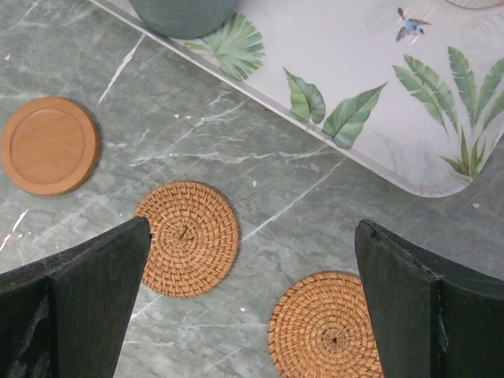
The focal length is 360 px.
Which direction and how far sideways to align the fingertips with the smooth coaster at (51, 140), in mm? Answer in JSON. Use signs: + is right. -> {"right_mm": -187}
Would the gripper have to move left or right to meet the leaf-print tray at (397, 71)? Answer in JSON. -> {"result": "right"}
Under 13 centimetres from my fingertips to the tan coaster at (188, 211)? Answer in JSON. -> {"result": false}
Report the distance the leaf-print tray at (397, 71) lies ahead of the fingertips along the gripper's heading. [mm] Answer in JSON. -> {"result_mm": 192}
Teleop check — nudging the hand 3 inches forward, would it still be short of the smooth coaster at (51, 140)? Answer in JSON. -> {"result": true}
